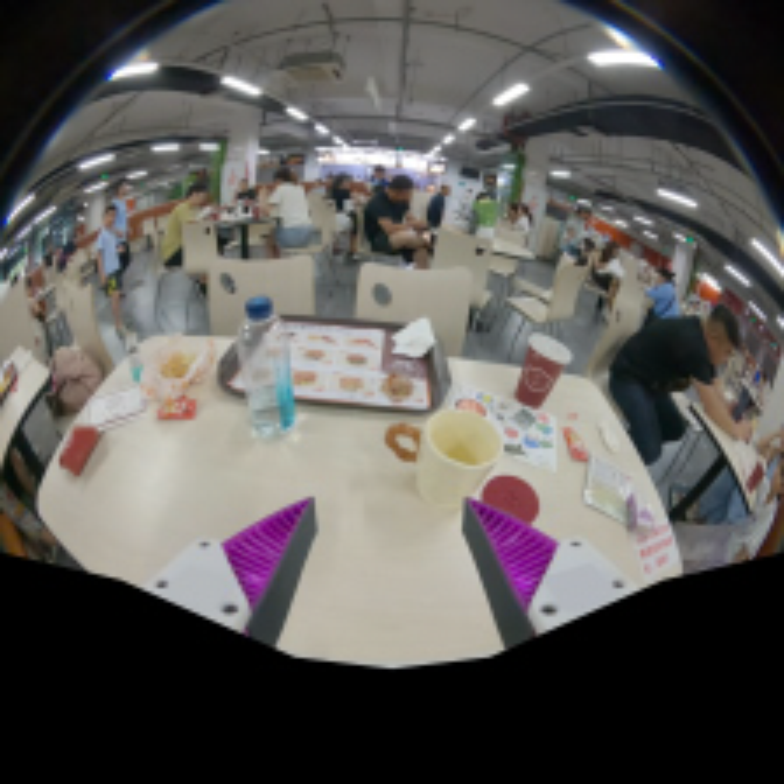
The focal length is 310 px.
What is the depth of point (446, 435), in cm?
37.9
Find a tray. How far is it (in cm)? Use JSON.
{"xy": [435, 369], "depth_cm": 56.2}
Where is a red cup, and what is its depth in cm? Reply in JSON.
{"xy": [544, 362], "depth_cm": 48.1}
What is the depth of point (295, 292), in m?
0.820
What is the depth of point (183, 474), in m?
0.342
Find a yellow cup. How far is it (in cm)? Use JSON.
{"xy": [470, 442], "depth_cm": 37.8}
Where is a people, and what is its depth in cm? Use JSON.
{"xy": [390, 229], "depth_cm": 227.0}
